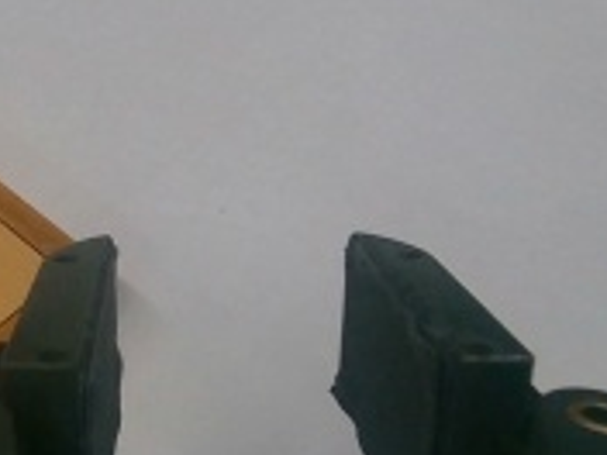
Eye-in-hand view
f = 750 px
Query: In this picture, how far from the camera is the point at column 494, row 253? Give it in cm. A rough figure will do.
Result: ~22 cm
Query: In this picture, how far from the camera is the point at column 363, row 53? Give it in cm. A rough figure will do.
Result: ~27 cm
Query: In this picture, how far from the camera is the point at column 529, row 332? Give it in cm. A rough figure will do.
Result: ~20 cm
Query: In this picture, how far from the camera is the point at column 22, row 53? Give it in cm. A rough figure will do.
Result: ~26 cm
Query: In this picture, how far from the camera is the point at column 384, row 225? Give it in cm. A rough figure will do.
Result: ~22 cm
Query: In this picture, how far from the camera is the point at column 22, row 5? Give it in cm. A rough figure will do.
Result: ~28 cm
